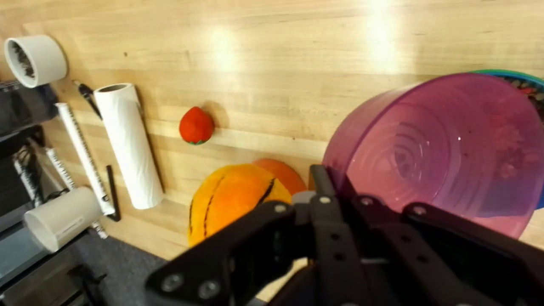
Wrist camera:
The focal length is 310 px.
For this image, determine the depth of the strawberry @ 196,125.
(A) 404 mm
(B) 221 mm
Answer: A
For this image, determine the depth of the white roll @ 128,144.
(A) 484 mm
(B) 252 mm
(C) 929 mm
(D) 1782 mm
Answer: A
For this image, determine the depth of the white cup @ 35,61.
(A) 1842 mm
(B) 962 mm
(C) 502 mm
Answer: C
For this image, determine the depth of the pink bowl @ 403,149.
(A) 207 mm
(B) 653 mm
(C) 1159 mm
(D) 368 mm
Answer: A
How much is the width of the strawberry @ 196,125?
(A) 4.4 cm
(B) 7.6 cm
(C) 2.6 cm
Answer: A
